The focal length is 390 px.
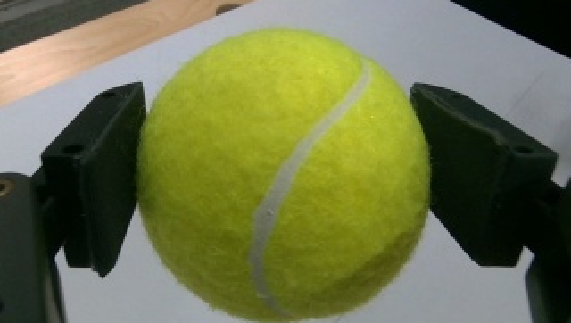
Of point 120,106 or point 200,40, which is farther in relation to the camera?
point 200,40

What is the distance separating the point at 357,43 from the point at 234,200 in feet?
1.336

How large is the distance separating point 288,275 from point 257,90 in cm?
3.8

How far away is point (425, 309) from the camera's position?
26.3 cm

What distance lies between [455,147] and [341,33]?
39.0 centimetres

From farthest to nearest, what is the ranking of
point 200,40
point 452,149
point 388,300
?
point 200,40
point 388,300
point 452,149

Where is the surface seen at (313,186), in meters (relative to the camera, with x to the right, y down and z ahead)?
(0.005, 0.005, 0.074)

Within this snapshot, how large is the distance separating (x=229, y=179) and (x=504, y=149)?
55 mm

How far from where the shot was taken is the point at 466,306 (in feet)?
0.888

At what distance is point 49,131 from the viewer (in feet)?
0.969

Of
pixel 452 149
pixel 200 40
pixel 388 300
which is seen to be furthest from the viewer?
pixel 200 40

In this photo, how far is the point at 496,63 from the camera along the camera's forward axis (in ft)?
1.545

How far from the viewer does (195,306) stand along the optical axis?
236 millimetres

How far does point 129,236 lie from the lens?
0.838 feet

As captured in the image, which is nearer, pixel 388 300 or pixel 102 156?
pixel 102 156

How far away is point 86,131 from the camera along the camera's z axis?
0.259 ft

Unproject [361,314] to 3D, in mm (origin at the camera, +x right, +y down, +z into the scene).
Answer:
(47, 96, 252)

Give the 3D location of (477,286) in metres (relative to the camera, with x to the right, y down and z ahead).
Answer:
(0.131, 0.085, 0.282)

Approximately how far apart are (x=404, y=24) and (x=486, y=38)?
10.6 centimetres

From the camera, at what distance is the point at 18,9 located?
4.860 feet

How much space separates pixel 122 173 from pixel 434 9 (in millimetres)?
542

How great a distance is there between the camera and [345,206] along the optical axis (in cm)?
7.6

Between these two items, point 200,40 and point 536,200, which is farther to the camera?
point 200,40
